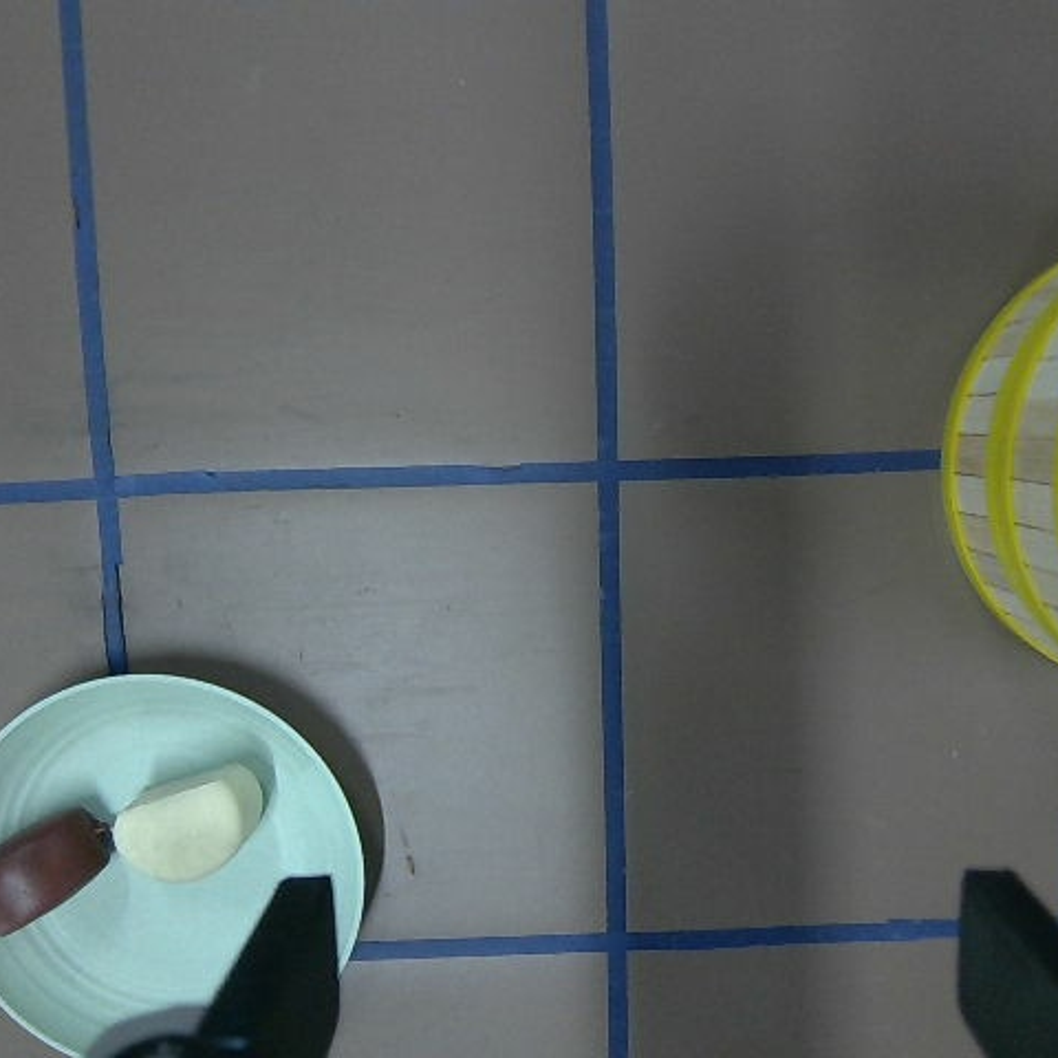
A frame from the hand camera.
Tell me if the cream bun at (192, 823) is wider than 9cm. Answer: no
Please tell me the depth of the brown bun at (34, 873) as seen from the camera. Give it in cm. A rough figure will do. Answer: 47cm
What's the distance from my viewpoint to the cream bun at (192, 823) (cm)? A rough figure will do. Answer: 47cm
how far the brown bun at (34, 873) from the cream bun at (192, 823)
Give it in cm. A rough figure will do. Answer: 8cm
